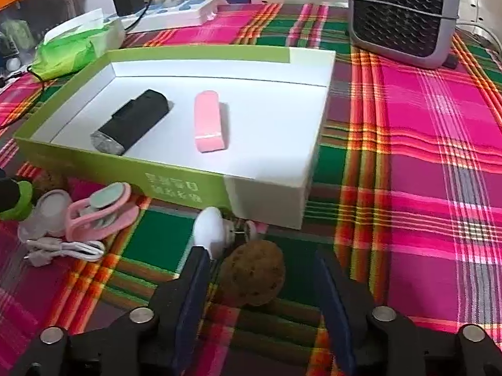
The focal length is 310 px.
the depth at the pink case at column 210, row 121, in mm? 201 millimeters.
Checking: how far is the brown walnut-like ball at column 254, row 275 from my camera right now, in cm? 12.5 centimeters.
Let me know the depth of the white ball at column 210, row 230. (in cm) 14.3 centimeters.
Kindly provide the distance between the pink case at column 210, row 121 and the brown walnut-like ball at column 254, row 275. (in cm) 11.2 centimeters.
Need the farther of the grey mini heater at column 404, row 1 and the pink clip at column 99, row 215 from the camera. The grey mini heater.
